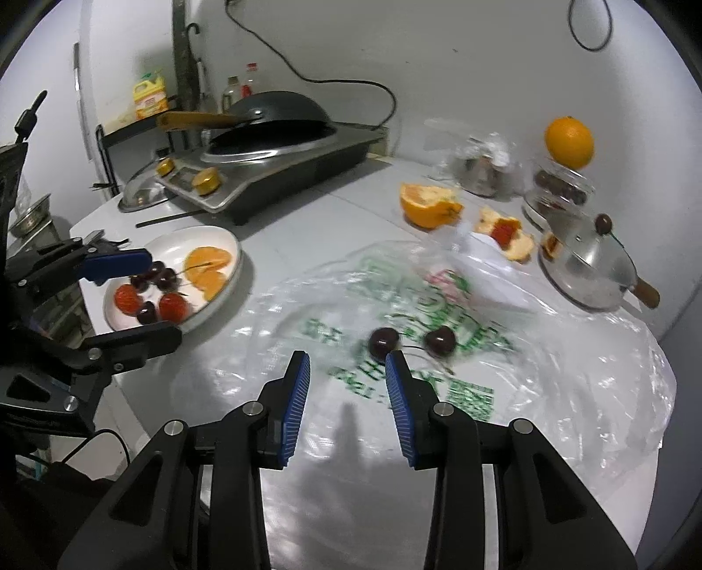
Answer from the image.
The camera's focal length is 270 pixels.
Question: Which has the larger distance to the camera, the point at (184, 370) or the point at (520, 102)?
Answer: point at (520, 102)

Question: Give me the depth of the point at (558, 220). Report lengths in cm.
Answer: 27.4

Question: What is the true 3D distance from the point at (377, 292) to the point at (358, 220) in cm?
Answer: 16.3

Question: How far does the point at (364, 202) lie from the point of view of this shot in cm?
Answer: 42.4

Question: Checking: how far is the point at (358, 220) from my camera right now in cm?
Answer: 38.2

